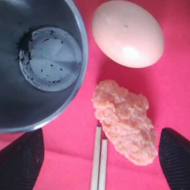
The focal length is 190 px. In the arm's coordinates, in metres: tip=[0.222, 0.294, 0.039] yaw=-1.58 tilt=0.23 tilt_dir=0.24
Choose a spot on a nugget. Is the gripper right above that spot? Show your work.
Nugget: pixel (124, 121)
Going straight down, the gripper lands at: (104, 124)
Gap right in the picture: about 0.015 m
Gap up in the picture: about 0.006 m
Picture right, in the arm's axes = (cos(yaw), sin(yaw)) = (cos(-1.58), sin(-1.58)) = (-0.009, -1.000)
Picture up, in the arm's axes = (-sin(yaw), cos(yaw)) = (1.000, -0.009)
Move = gap right * picture right + gap up * picture up = 0.015 * (-0.009, -1.000) + 0.006 * (1.000, -0.009) = (0.006, -0.015) m
Target = tip + move = (0.222, 0.294) + (0.006, -0.015) = (0.228, 0.279) m
Distance to move = sqrt(0.006^2 + (-0.015)^2) = 0.016 m
Lined up (within 0.02 m)? 0.016 < 0.02, so yes
